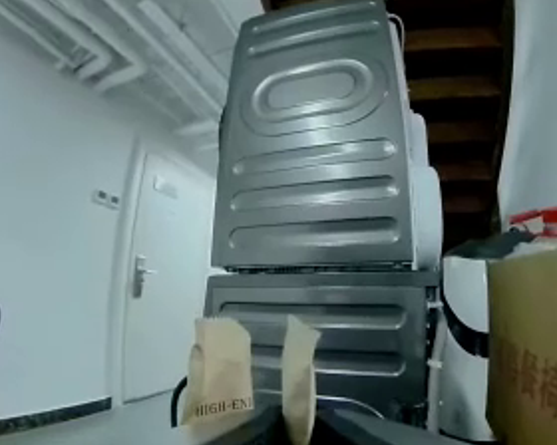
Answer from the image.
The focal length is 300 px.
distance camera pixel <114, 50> ~168.8 cm
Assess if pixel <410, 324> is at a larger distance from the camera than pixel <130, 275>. no
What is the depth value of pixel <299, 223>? ~65.6 cm
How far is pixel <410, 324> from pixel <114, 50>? ~216.2 cm
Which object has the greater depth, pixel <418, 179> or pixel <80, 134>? pixel <80, 134>
